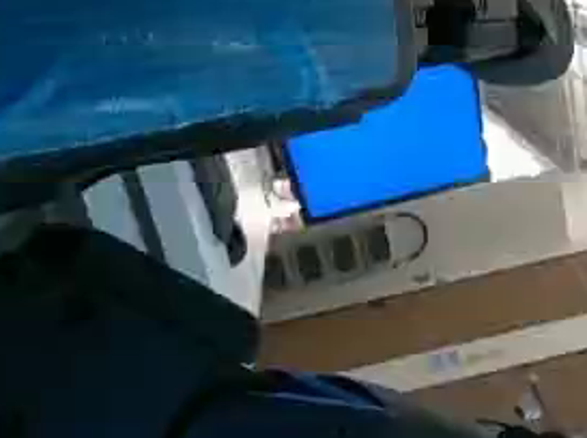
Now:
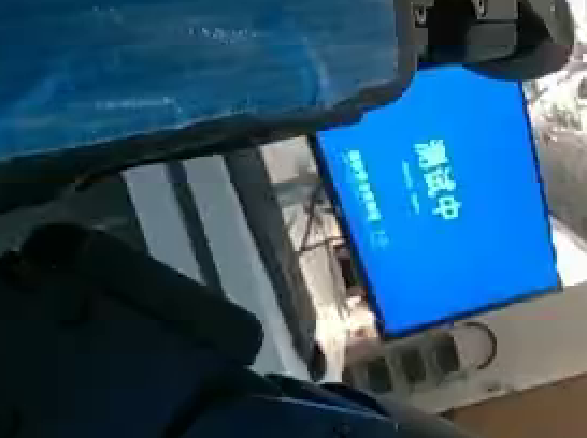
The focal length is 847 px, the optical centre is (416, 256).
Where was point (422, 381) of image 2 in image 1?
[351, 269]
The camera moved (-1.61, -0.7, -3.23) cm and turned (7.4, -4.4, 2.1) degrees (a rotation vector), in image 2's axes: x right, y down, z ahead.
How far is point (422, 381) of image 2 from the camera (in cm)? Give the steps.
Match in image 1: (351, 269)
Lens distortion: small
Without the rotation = (351, 269) rotated by (-7.4, 4.4, -2.1) degrees = (418, 380)
Shift in x = 418 - 422 = -4 px, too small to triangulate
Depth by eye: about 516.0 cm
